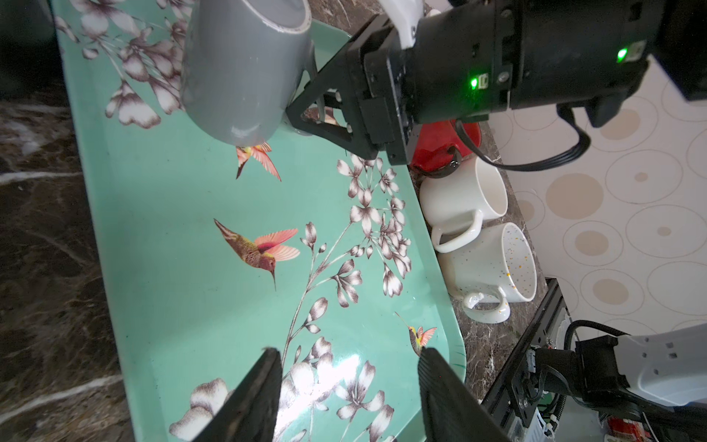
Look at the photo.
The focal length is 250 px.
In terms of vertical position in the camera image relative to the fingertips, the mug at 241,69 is further up.
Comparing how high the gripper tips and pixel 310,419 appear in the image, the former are higher.
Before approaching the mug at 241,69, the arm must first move 69 mm left and 97 mm up.
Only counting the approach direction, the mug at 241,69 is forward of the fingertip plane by 118 mm.
